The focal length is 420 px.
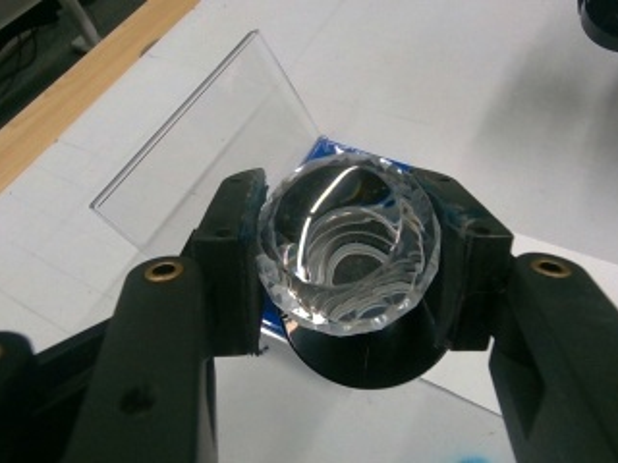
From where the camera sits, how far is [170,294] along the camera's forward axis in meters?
0.072

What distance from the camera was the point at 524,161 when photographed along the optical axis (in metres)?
0.277

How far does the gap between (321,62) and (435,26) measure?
10.7 centimetres

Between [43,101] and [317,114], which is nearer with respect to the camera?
[317,114]

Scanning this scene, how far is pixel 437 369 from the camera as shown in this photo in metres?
0.216

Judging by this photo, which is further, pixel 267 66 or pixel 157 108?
pixel 157 108

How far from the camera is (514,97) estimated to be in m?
0.308

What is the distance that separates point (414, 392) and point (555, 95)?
24.0 cm

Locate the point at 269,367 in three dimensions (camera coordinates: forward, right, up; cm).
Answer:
(23.0, -2.2, -7.5)

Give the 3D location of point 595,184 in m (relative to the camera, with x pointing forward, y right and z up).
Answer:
(0.259, 0.180, 0.030)

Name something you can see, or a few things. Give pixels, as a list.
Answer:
- clear faceted stamp handle (348,247)

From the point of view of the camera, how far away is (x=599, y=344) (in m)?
0.060

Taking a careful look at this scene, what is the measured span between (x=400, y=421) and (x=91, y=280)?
21.2 cm

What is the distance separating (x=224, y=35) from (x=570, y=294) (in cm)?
40.9

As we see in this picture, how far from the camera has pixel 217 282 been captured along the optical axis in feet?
0.271

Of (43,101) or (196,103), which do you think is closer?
(196,103)

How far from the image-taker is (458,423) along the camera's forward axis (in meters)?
0.202

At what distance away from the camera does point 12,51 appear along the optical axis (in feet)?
5.494
